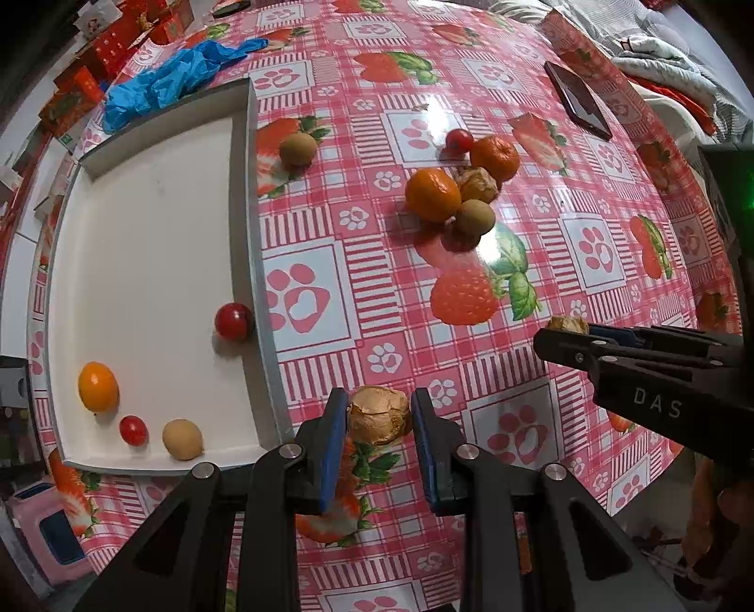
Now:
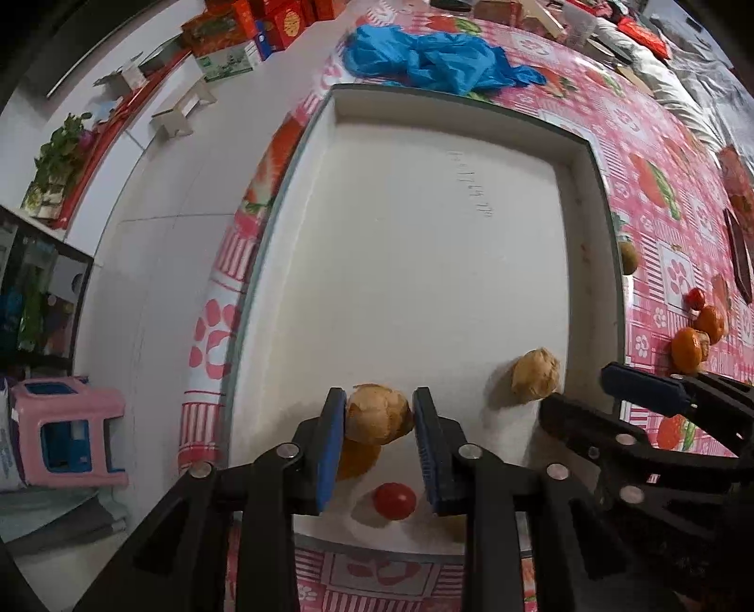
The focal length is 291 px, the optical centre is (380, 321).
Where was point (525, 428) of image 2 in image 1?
[207, 347]
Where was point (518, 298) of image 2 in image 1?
[183, 243]
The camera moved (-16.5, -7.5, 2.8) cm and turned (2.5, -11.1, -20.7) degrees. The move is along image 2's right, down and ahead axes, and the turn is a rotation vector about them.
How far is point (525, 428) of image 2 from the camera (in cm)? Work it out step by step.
In image 1: (207, 347)
Lens distortion: too large to triangulate
Estimated depth ~ 15.1 cm
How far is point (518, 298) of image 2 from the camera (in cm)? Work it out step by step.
In image 1: (183, 243)
Lens distortion: too large to triangulate
Estimated depth ~ 16.6 cm
